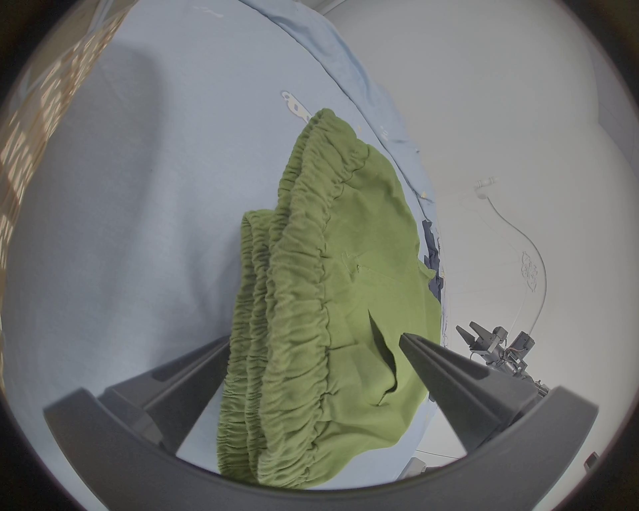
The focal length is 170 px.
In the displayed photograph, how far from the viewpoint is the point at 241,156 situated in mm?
97

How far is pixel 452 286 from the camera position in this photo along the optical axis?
873 mm

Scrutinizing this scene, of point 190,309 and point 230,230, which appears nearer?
point 190,309

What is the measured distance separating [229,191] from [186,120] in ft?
0.181

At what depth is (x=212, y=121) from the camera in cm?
8.2

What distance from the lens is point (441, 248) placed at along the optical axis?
3.296 ft

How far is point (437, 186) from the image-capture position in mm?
1174

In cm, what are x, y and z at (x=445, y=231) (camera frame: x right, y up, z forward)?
(86.5, 16.7, 102.1)

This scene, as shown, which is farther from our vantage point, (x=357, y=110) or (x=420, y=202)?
(x=420, y=202)

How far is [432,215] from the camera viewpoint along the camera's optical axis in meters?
0.743

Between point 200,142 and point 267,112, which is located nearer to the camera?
point 200,142

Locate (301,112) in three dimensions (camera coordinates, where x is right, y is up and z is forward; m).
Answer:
(-0.020, 0.160, 0.159)

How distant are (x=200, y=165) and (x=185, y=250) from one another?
48mm

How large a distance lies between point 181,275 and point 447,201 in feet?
4.866

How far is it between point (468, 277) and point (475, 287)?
0.239ft

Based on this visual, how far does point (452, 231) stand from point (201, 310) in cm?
133.5

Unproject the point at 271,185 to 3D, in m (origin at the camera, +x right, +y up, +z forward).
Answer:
(-0.033, 0.048, 0.112)

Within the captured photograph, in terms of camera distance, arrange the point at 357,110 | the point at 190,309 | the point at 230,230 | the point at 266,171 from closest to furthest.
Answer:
1. the point at 190,309
2. the point at 230,230
3. the point at 266,171
4. the point at 357,110

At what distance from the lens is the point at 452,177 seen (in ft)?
3.602

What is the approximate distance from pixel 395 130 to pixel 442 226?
0.901 metres

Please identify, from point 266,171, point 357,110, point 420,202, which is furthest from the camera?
point 420,202

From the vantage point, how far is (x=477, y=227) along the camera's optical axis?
2.836 ft

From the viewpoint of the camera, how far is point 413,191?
629 mm
